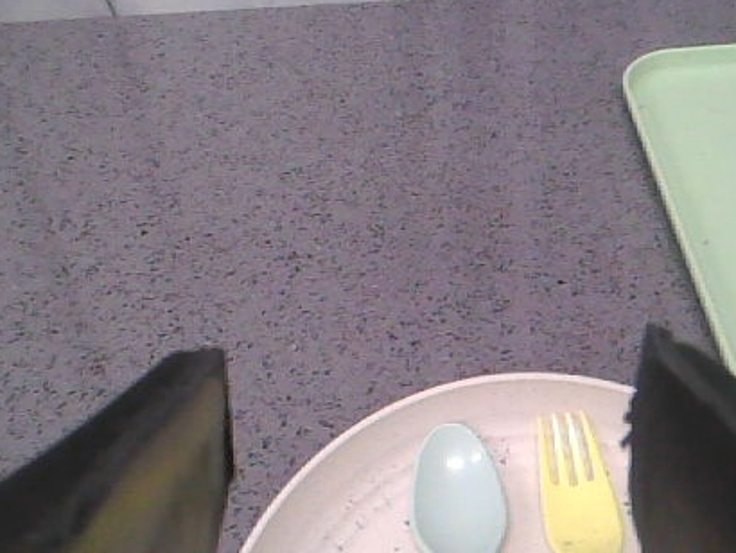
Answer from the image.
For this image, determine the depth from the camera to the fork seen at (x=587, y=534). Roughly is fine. 0.30 meters
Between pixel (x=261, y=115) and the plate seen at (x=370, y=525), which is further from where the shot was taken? pixel (x=261, y=115)
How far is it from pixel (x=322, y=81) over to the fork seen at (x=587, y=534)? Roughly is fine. 0.32 meters
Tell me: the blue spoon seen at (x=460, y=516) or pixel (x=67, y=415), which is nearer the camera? the blue spoon seen at (x=460, y=516)
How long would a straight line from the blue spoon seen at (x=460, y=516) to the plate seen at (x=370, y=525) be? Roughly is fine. 0.03 meters
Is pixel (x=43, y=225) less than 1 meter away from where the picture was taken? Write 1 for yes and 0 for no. 1
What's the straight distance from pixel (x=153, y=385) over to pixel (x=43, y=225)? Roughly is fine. 0.38 meters
